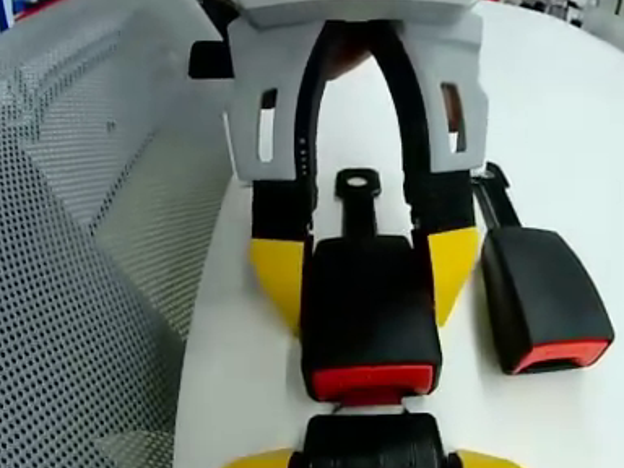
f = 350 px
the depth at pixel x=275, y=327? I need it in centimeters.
16.2cm
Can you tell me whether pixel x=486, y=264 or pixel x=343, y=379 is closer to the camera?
pixel x=343, y=379
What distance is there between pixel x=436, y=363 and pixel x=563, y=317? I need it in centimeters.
6.2cm
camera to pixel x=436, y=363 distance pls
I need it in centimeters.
11.2cm
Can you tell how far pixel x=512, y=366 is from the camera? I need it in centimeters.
12.1cm
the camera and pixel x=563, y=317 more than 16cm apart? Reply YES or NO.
NO
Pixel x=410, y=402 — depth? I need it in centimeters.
12.9cm
